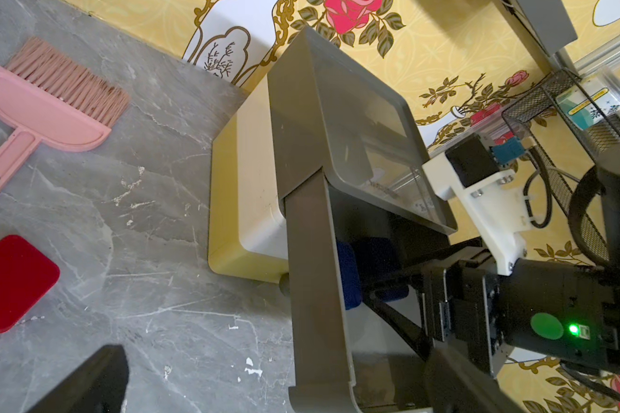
Q: How far does the hand need to go straight ahead to be even with the pink brush? Use a full sentence.
A: Along where the gripper points, the separation between its tips and the pink brush is 298 millimetres.
Q: Can you see if the pink brush is left of the fingertips? Return a boolean.
A: True
